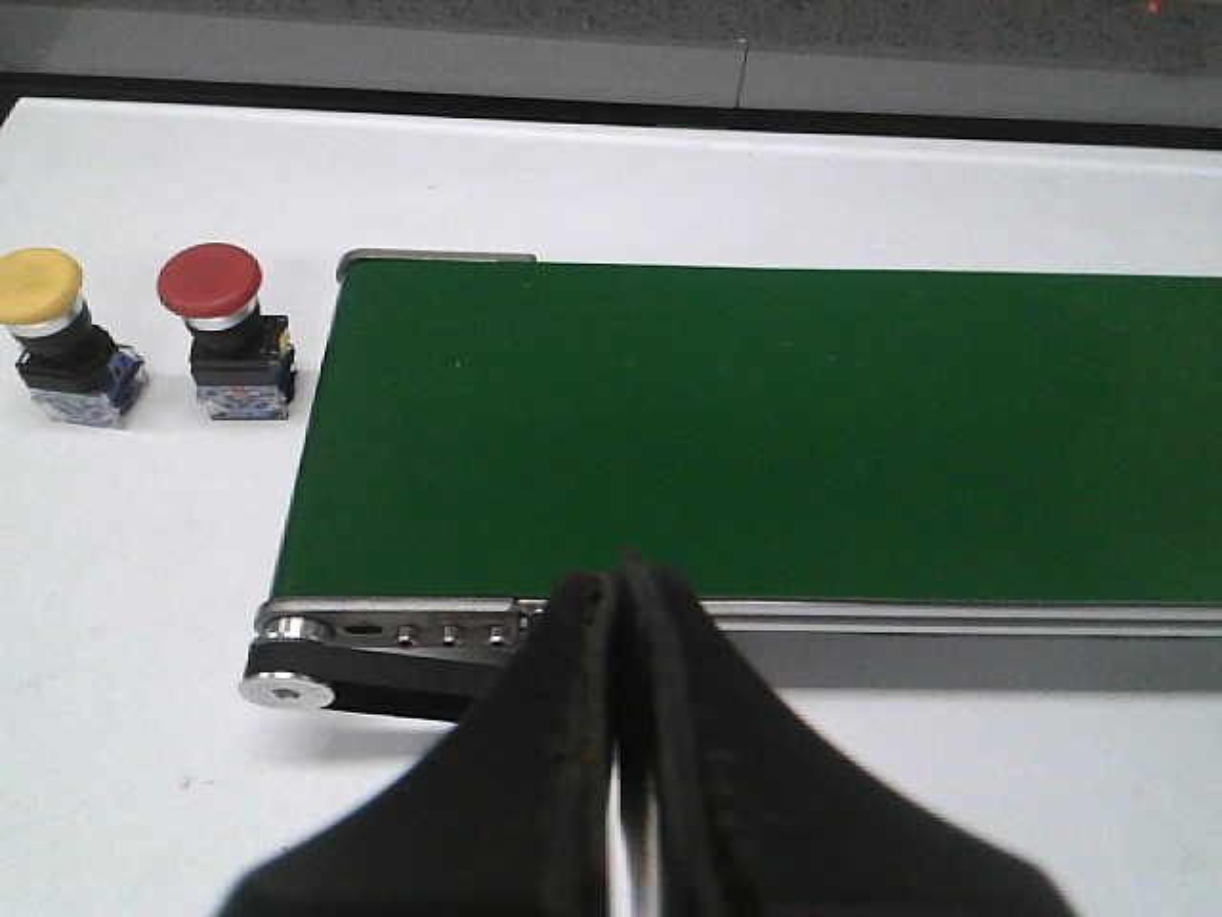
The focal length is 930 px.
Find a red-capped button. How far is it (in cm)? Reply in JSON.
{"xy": [210, 277], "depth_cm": 36.4}
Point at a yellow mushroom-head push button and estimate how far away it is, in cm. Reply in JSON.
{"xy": [83, 377], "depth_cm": 38.6}
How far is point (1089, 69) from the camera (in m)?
0.521
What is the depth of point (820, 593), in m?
0.301
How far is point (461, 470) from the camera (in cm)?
32.3
